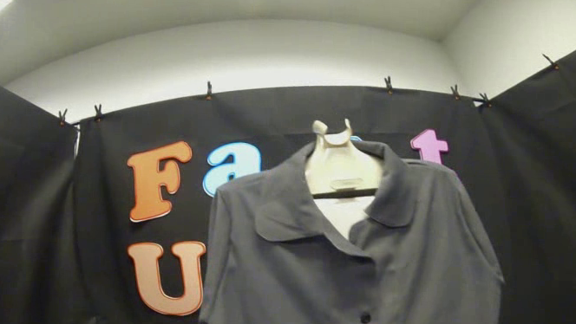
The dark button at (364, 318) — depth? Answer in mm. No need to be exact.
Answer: 301 mm or so.
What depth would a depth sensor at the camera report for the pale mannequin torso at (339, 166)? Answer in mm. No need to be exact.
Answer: The camera is 441 mm from the pale mannequin torso at (339, 166).
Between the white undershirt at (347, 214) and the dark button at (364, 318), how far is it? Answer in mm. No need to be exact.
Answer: Roughly 165 mm.
